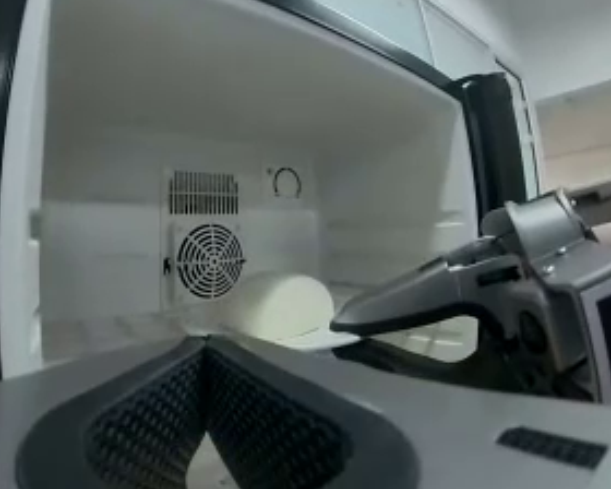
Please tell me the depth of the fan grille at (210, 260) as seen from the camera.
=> About 34.2 cm from the camera.
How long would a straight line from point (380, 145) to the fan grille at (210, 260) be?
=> About 23.5 cm, straight-line.
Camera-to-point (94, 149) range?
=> I'd estimate 25.2 cm.
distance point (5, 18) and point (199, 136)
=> ~26.3 cm
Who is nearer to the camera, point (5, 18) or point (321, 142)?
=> Point (5, 18) is nearer the lens.
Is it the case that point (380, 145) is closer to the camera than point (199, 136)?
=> no
